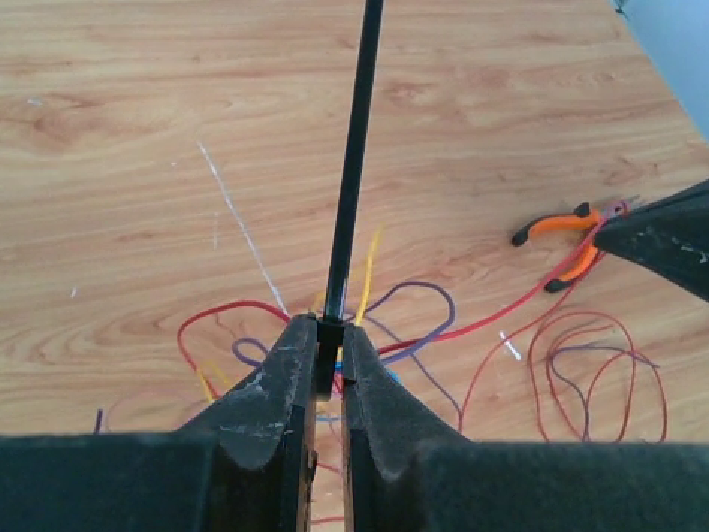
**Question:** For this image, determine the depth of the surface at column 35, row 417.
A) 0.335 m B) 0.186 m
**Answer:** A) 0.335 m

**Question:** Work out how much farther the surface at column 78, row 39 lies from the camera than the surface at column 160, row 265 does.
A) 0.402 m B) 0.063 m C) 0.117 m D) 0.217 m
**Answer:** B) 0.063 m

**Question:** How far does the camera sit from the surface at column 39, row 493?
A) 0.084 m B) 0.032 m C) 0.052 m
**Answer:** B) 0.032 m

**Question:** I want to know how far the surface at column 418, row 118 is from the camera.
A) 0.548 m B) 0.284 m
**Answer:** A) 0.548 m

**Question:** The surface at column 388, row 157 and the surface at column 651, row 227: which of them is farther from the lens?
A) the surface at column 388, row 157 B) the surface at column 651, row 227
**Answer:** A) the surface at column 388, row 157

